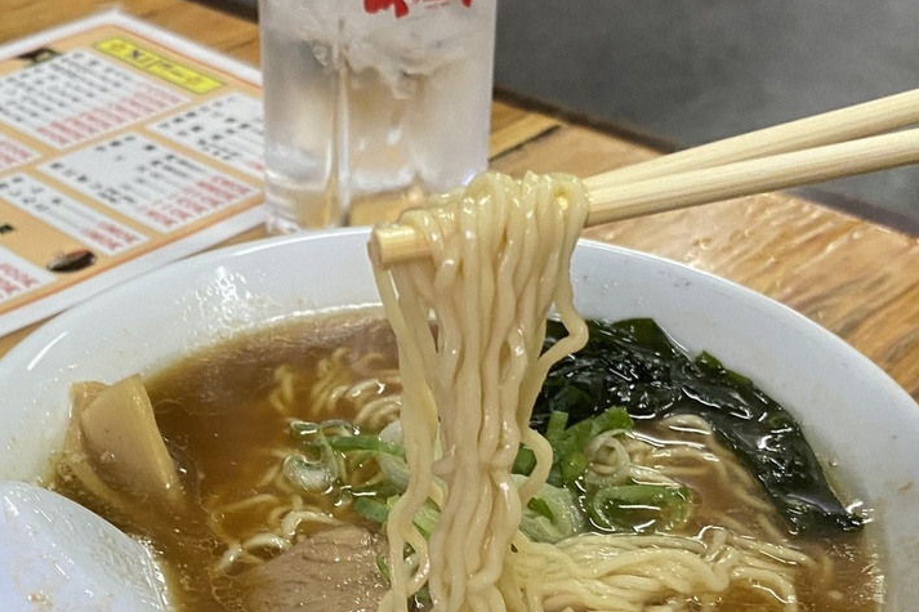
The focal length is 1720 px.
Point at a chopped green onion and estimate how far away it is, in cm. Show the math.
Position in the image: (638, 506)
Opposite edges: (587, 508), (691, 506)
Size in the image = √((691 − 587)² + (508 − 506)²) = 104 px
Actual size ≈ 2.3 cm
Depth = focal length × actual size / size in the image = 1720 × 2.3 / 104 = 38.0 cm
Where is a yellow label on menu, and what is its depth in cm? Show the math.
Position in the image: (157, 65)
Opposite edges: (98, 41), (217, 88)
Size in the image = √((217 − 98)² + (88 − 41)²) = 128 px
Actual size ≈ 4.0 cm
Depth = focal length × actual size / size in the image = 1720 × 4.0 / 128 = 53.8 cm
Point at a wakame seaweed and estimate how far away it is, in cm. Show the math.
Position in the image: (701, 393)
Opposite edges: (549, 331), (861, 517)
Size in the image = √((861 − 549)² + (517 − 331)²) = 363 px
Actual size ≈ 8.3 cm
Depth = focal length × actual size / size in the image = 1720 × 8.3 / 363 = 39.3 cm
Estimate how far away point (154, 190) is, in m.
0.475
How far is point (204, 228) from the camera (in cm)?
45.8
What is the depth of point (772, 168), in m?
0.295
